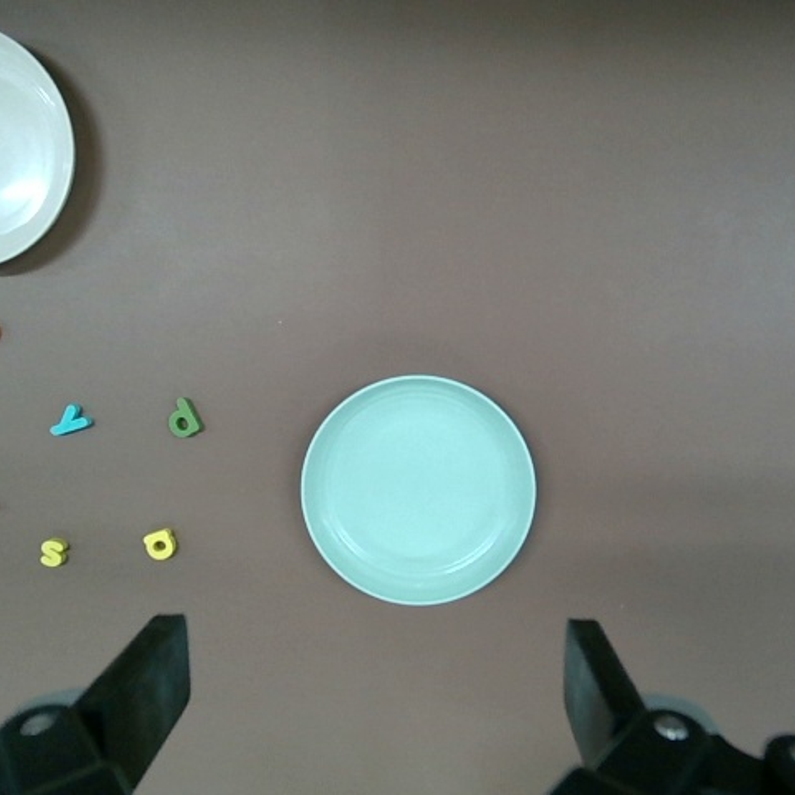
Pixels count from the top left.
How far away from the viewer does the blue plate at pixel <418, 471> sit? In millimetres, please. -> 560 millimetres from the camera.
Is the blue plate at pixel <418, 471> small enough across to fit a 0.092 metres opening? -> no
